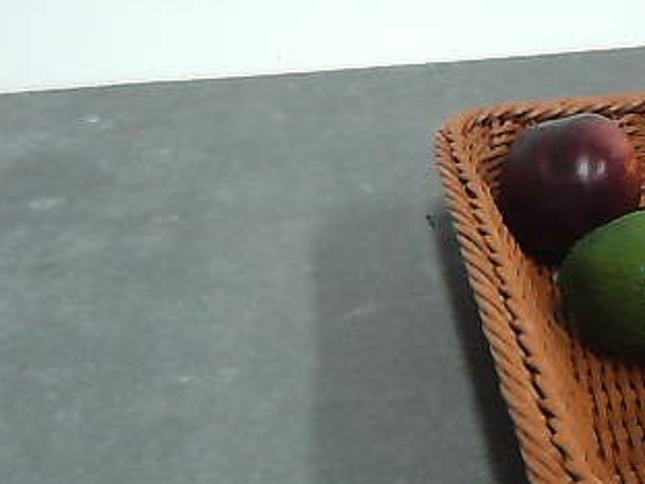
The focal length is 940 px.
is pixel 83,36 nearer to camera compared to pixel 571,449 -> no
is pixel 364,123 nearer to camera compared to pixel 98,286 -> no
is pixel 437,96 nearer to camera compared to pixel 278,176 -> no
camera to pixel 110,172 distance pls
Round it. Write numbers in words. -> fifty-eight centimetres
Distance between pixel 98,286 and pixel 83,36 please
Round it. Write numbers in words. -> thirty-one centimetres
